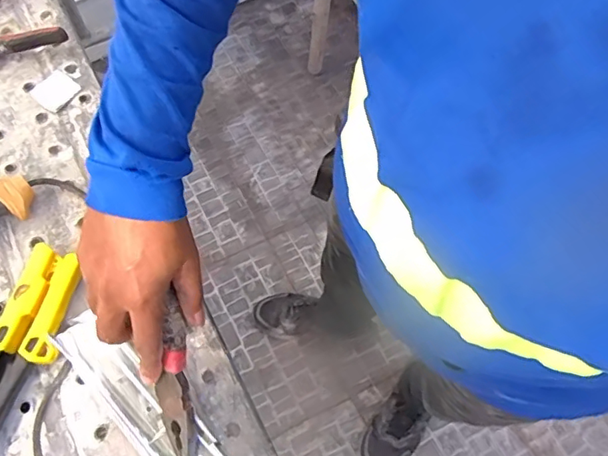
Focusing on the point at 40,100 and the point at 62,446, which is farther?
the point at 40,100

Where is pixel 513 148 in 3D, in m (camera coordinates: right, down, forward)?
(0.090, -0.035, 0.240)

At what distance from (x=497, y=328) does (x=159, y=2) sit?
284mm

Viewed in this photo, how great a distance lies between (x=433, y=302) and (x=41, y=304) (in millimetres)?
350

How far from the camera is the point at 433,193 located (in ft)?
0.952

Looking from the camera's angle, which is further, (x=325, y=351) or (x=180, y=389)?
(x=325, y=351)

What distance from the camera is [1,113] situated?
0.577 metres

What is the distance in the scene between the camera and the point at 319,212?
152.3 centimetres

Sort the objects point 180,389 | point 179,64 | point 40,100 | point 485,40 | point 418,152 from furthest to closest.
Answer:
1. point 40,100
2. point 180,389
3. point 179,64
4. point 418,152
5. point 485,40

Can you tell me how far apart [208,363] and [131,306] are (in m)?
0.141

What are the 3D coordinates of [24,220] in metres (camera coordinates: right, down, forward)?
(-0.289, -0.008, 0.522)

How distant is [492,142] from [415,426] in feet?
3.729

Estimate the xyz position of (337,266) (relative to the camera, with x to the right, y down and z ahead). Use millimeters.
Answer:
(87, 104, 1474)

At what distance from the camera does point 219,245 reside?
1.477 m

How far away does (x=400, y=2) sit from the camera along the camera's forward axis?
24.9 cm

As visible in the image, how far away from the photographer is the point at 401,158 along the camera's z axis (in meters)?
0.302

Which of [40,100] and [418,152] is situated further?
[40,100]

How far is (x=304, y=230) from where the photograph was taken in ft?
4.940

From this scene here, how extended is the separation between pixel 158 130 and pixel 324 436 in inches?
43.64

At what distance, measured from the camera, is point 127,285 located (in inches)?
13.99

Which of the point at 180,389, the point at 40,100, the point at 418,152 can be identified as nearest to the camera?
the point at 418,152

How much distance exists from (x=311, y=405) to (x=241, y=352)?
0.722ft

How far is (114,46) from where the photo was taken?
1.134 feet
